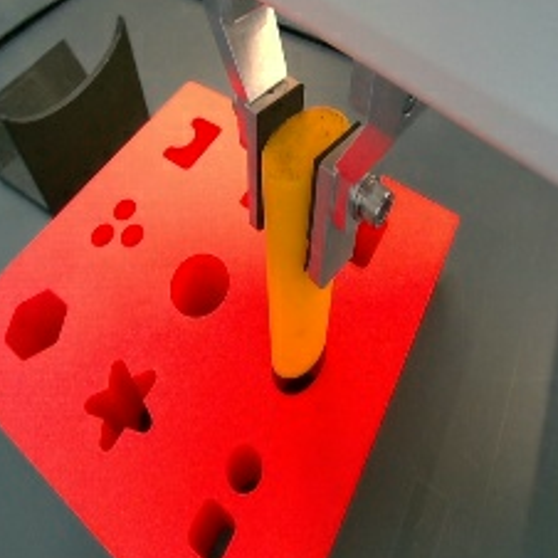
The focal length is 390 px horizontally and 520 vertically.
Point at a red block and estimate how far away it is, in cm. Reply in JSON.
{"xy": [144, 393], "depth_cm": 21.1}
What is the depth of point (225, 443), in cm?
18.8
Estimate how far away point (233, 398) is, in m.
0.197
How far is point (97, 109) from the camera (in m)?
0.324
